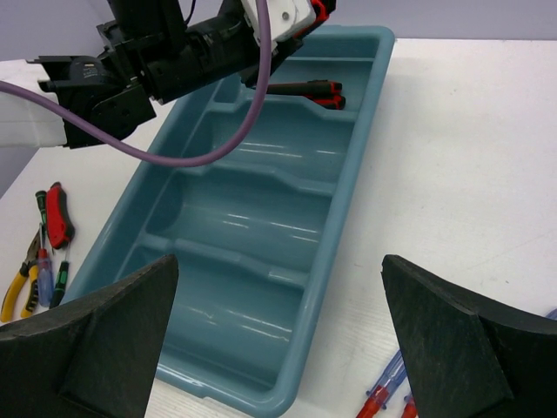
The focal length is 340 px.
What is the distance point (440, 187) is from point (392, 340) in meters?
0.204

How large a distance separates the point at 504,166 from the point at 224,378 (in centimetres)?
41.7

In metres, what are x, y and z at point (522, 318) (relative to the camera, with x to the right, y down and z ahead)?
(0.055, 0.025, 0.078)

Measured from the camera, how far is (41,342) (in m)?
0.066

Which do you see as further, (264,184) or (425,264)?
(264,184)

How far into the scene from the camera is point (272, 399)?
29.3 centimetres

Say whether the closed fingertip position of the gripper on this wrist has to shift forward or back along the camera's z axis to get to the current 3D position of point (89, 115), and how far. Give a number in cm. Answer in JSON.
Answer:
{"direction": "forward", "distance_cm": 12.9}

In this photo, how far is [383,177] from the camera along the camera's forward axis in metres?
0.470

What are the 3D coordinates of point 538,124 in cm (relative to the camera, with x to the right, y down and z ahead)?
(34.1, -11.5, 45.1)

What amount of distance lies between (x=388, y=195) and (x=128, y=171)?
0.442 metres

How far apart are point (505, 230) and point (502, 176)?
2.98 inches

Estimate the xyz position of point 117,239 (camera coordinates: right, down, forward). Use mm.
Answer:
(-211, 35, 435)

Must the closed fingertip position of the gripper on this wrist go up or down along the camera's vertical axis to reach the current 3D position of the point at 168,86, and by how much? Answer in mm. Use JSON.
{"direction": "up", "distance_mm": 136}

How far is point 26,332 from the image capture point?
0.233ft

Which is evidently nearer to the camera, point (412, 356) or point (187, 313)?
point (412, 356)

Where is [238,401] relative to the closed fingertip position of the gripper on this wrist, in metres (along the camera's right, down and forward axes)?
(-0.037, 0.144, 0.151)

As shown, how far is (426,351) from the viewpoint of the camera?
0.105 meters

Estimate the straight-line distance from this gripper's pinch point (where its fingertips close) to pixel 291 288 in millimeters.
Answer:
241

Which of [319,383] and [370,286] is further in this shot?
[370,286]

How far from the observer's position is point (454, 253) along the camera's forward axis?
0.399 meters

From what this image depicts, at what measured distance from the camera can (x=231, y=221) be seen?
1.592 ft

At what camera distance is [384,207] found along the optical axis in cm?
44.8

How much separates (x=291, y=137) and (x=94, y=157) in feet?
1.287

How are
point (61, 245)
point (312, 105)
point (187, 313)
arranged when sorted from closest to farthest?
point (187, 313) < point (312, 105) < point (61, 245)

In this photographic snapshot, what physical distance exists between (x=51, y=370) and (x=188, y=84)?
11.60 inches

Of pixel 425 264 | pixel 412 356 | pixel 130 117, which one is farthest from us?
pixel 425 264

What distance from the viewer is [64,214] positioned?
0.579 metres
